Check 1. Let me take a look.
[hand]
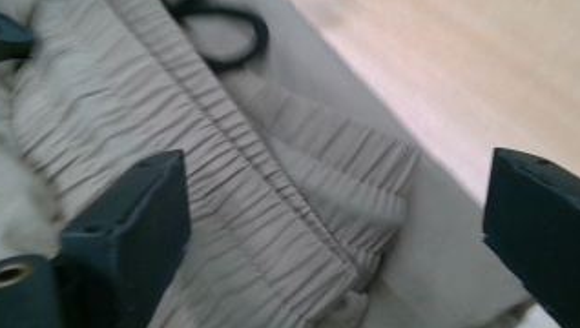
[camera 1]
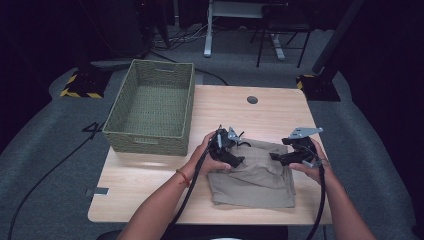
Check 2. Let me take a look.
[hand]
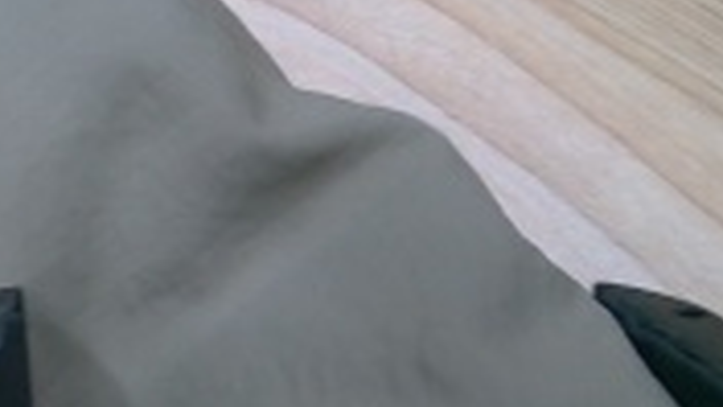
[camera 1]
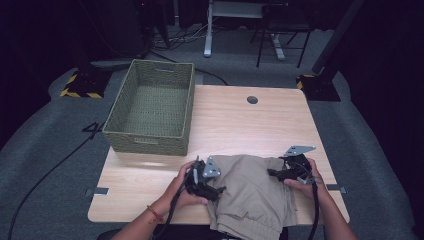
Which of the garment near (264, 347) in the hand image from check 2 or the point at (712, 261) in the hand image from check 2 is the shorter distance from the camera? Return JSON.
{"value": "garment near (264, 347) in the hand image from check 2"}
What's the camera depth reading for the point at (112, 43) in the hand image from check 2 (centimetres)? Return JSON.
{"value_cm": 11.6}
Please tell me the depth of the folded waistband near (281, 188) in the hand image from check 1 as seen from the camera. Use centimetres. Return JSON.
{"value_cm": 13.5}
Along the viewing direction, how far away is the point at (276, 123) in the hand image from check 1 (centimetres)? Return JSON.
{"value_cm": 16.5}
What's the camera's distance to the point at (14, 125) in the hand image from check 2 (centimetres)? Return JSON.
{"value_cm": 10.8}
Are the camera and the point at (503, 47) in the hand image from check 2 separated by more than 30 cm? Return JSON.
{"value": false}
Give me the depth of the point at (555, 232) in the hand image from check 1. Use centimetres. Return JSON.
{"value_cm": 7.1}
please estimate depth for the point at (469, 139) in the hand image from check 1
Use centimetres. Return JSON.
{"value_cm": 18.4}
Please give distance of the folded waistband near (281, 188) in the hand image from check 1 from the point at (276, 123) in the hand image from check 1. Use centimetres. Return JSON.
{"value_cm": 3.9}
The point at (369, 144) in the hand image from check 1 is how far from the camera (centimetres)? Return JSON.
{"value_cm": 15.6}
